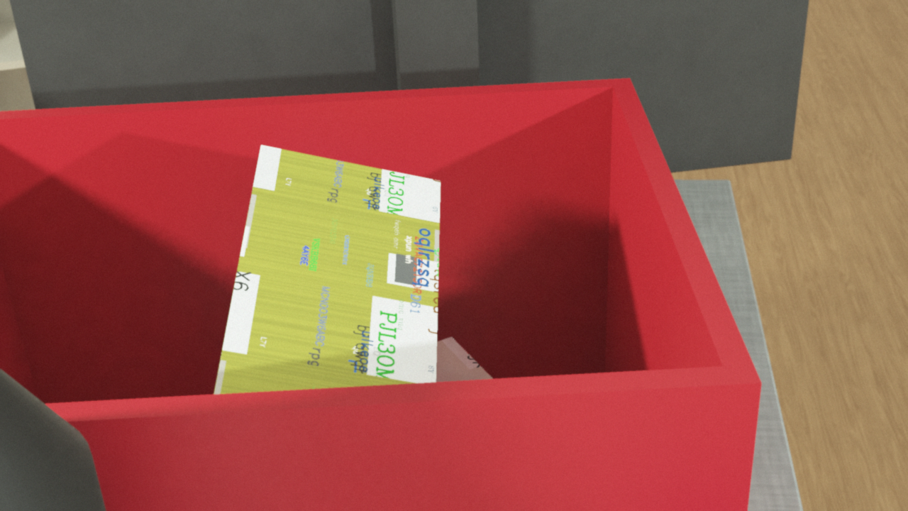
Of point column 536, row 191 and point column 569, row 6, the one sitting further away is point column 569, row 6.
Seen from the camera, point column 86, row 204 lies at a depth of 28 in.
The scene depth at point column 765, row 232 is 101 in.
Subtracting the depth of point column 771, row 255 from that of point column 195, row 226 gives -69 in.
